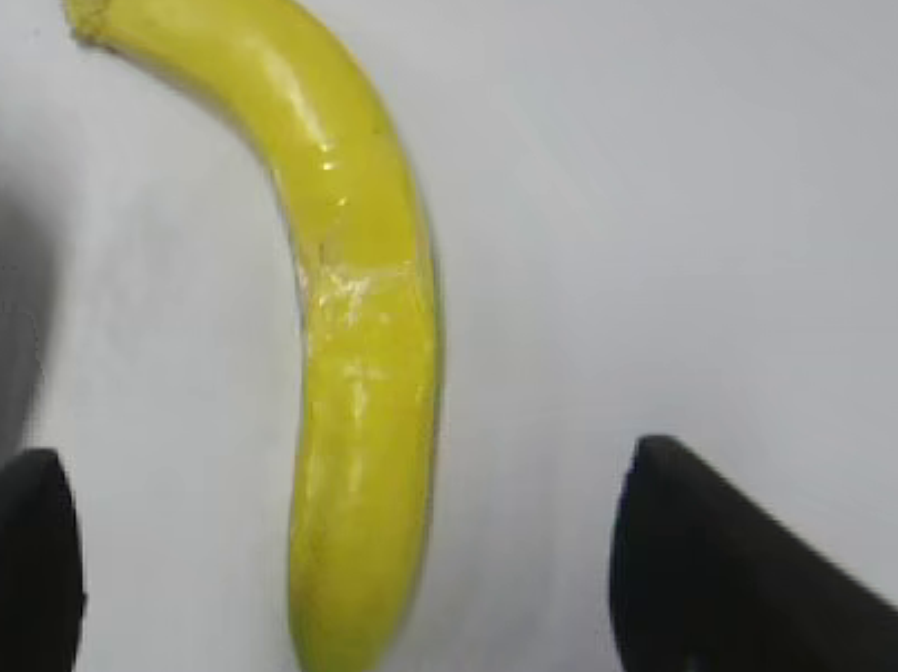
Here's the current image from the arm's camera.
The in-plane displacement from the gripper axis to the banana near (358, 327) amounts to 0.1 in right and 1.0 in down.
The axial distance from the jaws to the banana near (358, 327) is 4.3 in.
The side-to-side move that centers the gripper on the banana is 0.1 in right.
